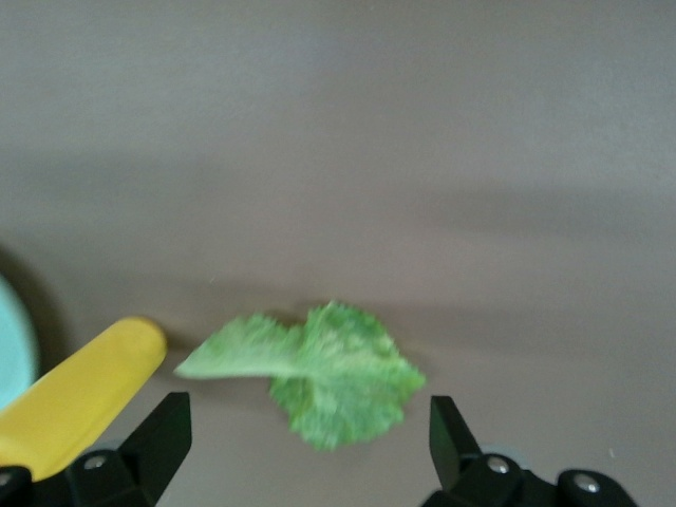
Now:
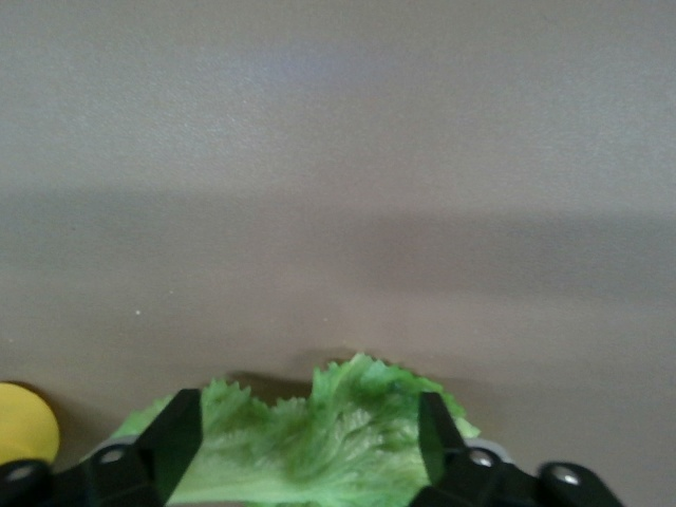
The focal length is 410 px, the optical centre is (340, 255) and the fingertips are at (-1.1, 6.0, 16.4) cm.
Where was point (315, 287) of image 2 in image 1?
[309, 265]
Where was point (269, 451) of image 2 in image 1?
[284, 352]
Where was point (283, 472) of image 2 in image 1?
[291, 362]
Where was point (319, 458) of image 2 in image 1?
[309, 356]
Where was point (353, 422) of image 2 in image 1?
[328, 337]
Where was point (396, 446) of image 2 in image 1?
[350, 350]
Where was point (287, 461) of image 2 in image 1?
[293, 357]
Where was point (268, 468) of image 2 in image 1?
[283, 360]
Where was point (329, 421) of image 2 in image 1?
[315, 337]
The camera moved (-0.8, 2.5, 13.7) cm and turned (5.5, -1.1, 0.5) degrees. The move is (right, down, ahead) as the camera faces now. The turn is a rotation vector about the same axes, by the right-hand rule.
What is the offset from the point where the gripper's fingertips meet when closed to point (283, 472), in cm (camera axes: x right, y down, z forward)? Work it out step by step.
In image 1: (291, 362)
Lens distortion: small
Corrected for the turn = (291, 362) rotated by (-5.5, 1.1, -0.5) degrees = (299, 405)
Shift in y = 405 − 472 = -67 px
Pixels from centre = 405 − 255 = 150 px
Depth = (focal length × move down − pixels from centre × move ahead) ÷ shift = (410 × 2.5 − 150 × 13.7) ÷ (-67) = (1025 − 2055) ÷ (-67) = -1030 ÷ (-67) = 15.4 cm
Right of the camera = (x − centre x) × depth ÷ focal length = (283 − 340) × 15.4 ÷ 410 = -2.1 cm
Down from the camera = (y − centre y) × depth ÷ focal length = (472 − 255) × 15.4 ÷ 410 = 8.2 cm
From the fingertips = (right, down, depth) − fingertips = (-2.1, 8.2, 15.4) − (-1.1, 6.0, 16.4) = (-1.0, 2.2, -1.0) cm
Between the fingers? no
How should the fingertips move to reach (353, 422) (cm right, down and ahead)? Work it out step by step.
In image 1: (328, 337)
Lens distortion: small
Corrected for the turn = (328, 337) rotated by (-5.5, 1.1, -0.5) degrees = (337, 379)
Shift in y = 379 − 422 = -43 px
Pixels from centre = 379 − 255 = 124 px
Depth = (focal length × move down − pixels from centre × move ahead) ÷ shift = (410 × 2.5 − 124 × 13.7) ÷ (-43) = (1025 − 1698.8) ÷ (-43) = -673.8 ÷ (-43) = 15.7 cm
Right of the camera = (x − centre x) × depth ÷ focal length = (353 − 340) × 15.7 ÷ 410 = 0.5 cm
Down from the camera = (y − centre y) × depth ÷ focal length = (422 − 255) × 15.7 ÷ 410 = 6.4 cm
From the fingertips = (right, down, depth) − fingertips = (0.5, 6.4, 15.7) − (-1.1, 6.0, 16.4) = (1.6, 0.4, -0.7) cm
Between the fingers? yes
